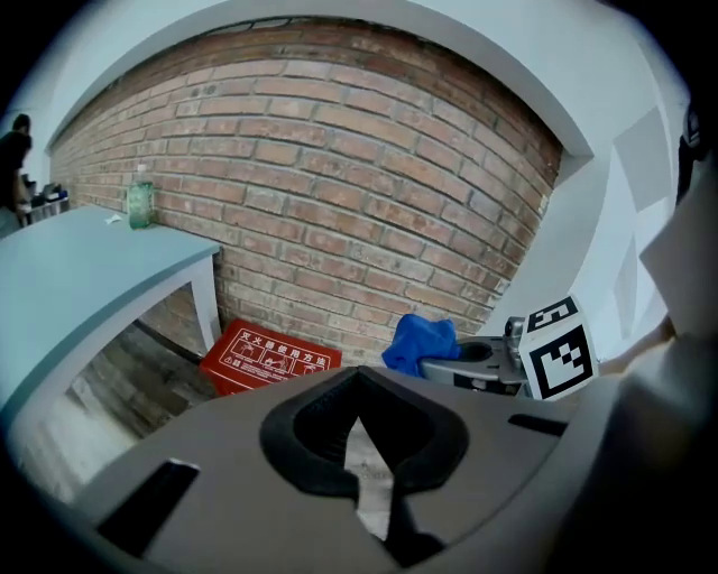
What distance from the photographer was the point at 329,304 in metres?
0.502

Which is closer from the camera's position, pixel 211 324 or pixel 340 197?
pixel 340 197

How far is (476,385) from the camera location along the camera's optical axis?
0.466 feet

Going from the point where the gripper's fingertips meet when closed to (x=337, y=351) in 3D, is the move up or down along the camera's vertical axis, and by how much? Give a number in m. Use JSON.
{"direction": "down", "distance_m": 0.156}

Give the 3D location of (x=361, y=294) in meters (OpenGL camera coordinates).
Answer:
(0.007, -0.025, -0.488)

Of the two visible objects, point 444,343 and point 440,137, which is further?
point 440,137

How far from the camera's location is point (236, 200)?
358mm

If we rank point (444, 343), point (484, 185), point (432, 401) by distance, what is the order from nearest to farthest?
point (432, 401) < point (444, 343) < point (484, 185)

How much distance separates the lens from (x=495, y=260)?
0.439 meters

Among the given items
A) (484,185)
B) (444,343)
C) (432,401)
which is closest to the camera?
(432,401)

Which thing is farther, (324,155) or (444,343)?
(324,155)

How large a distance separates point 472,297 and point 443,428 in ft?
1.866

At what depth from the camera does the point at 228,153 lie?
301 millimetres

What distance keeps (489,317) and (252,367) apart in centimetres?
77.8

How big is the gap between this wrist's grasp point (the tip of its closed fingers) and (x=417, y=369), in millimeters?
129

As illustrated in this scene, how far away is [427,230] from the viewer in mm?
405

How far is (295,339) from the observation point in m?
0.496

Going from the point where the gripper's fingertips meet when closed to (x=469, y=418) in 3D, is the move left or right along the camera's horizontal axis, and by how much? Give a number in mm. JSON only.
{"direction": "right", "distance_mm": 33}

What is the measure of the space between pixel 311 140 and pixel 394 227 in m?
0.284

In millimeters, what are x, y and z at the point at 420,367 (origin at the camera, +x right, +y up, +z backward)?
(78, -105, -199)

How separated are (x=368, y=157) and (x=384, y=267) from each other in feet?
0.897

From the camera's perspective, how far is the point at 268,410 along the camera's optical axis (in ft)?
0.179

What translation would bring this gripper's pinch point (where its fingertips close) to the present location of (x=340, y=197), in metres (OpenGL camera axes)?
(-0.052, 0.260, -0.260)

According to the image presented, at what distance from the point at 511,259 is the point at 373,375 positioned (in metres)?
0.605

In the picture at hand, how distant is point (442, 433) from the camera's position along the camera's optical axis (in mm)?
43

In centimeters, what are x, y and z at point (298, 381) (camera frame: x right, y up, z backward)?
(-3.3, -5.2, -8.2)

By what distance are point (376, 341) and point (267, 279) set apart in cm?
40.8
